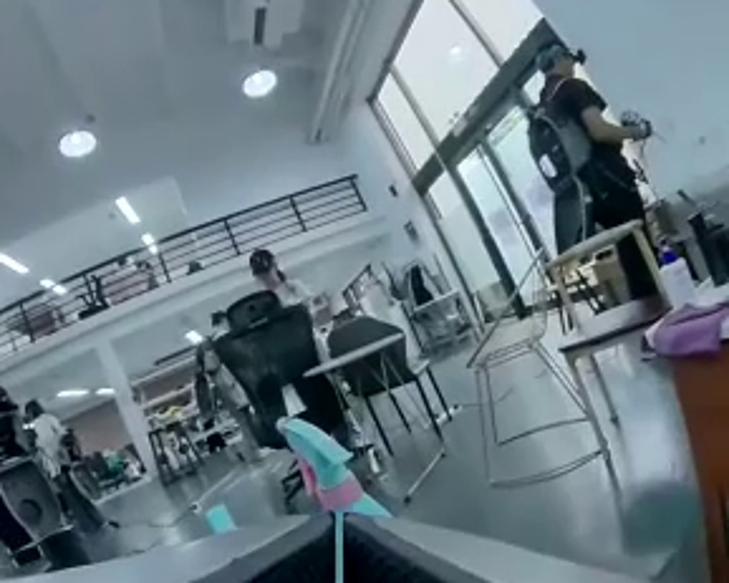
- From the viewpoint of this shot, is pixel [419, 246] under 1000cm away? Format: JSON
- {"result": true}
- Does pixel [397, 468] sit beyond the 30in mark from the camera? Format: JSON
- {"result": true}
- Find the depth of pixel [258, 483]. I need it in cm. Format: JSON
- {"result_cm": 259.2}
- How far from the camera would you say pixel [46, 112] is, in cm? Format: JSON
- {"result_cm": 471.3}
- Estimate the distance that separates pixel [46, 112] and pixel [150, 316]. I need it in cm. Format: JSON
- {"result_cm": 376.4}
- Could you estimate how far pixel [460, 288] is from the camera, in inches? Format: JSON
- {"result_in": 233.0}
